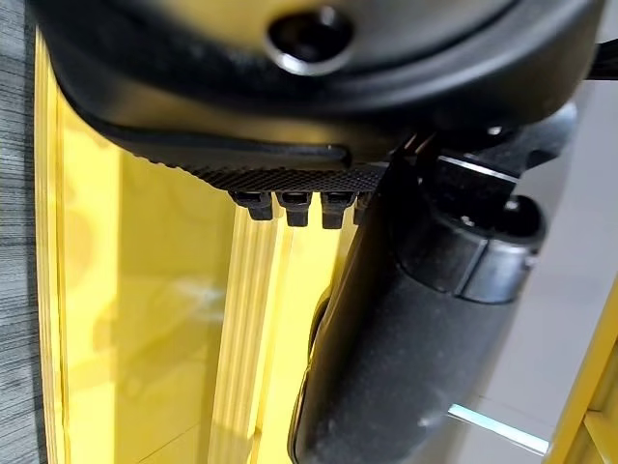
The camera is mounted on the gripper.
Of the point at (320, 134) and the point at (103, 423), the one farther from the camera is the point at (103, 423).
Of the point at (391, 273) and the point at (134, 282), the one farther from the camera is the point at (134, 282).
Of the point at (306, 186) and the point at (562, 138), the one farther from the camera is the point at (306, 186).
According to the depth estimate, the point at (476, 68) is 0.04 m from the camera.
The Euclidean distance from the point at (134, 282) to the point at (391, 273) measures 0.58 m.
